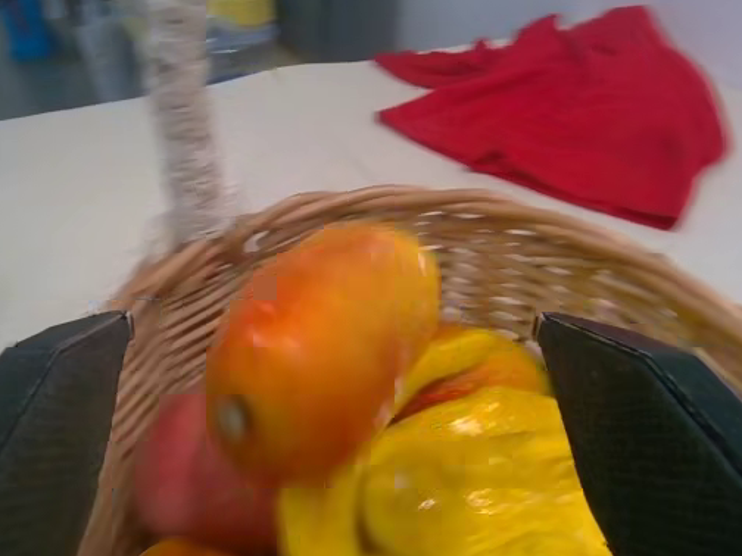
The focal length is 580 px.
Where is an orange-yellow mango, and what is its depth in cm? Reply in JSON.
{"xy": [323, 343], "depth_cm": 11.3}
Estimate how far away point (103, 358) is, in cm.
8.9
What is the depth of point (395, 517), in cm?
15.4
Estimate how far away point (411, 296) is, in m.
0.137
